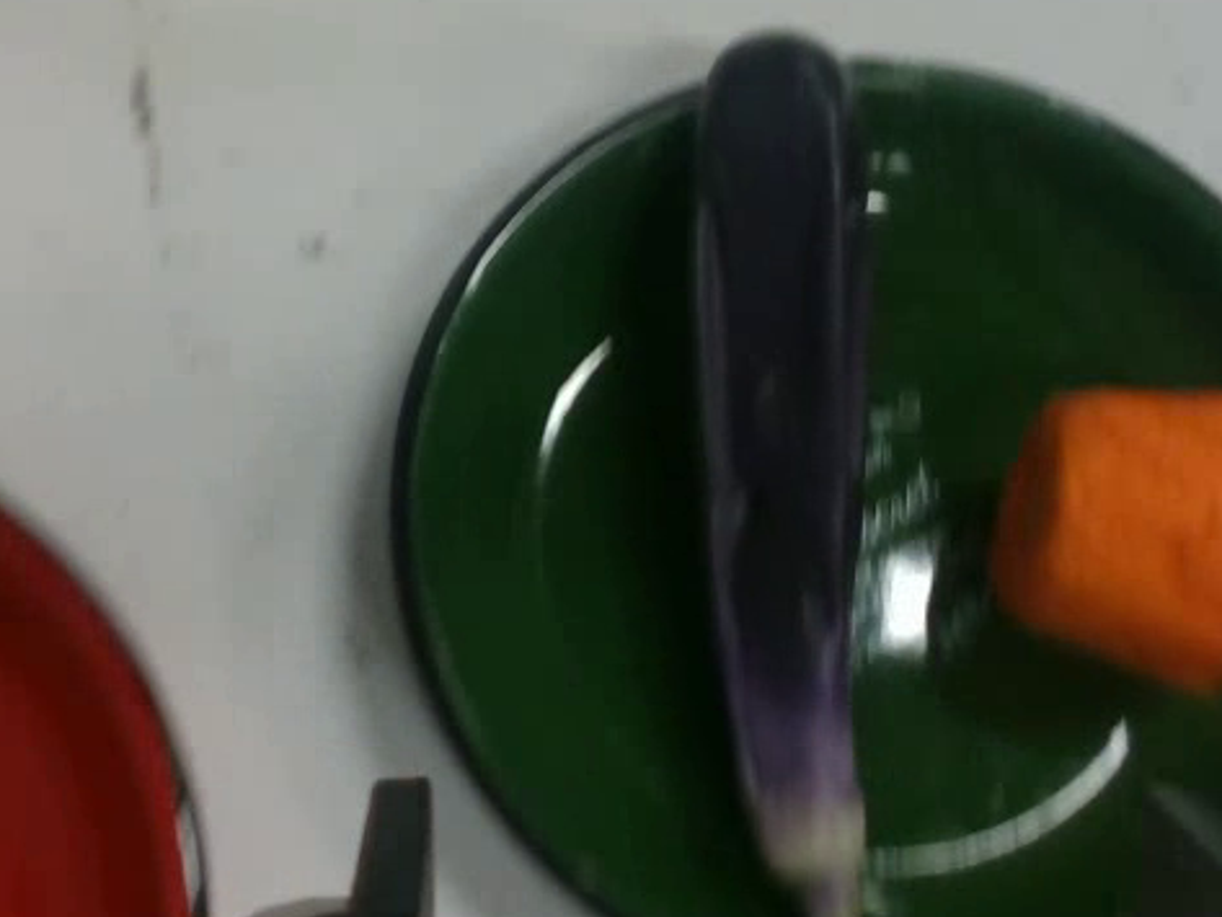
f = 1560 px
How long would the eggplant at (781, 437) be if I held it up to a ruler? [cm] Round it. Format: JSON
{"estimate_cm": 18}
distance from camera to the eggplant at (781, 437)? [cm] Round it. Format: JSON
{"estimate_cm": 34}
How wide is the eggplant at (781, 437), so I know how far to open the claw? [cm] Round it. Format: JSON
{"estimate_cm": 3}
depth from camera for the green plate at (548, 566)
[cm] Round it. Format: JSON
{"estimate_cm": 37}
